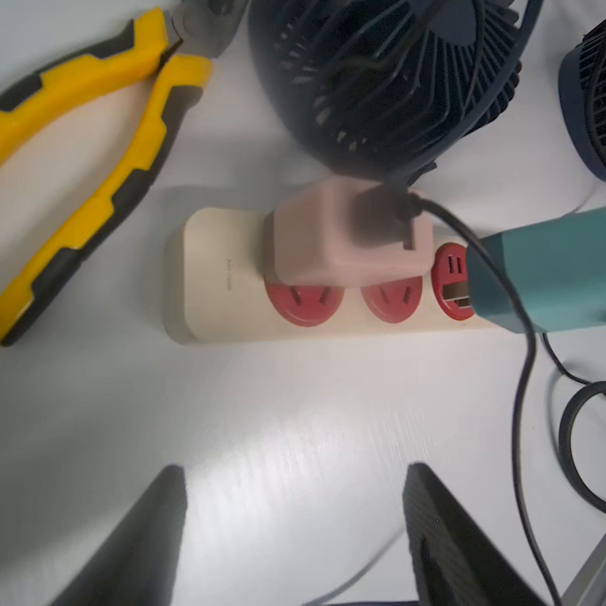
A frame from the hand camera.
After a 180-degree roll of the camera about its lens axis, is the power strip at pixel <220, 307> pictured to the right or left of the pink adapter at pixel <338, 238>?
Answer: right
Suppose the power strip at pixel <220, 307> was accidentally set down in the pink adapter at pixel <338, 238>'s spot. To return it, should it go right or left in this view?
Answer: left
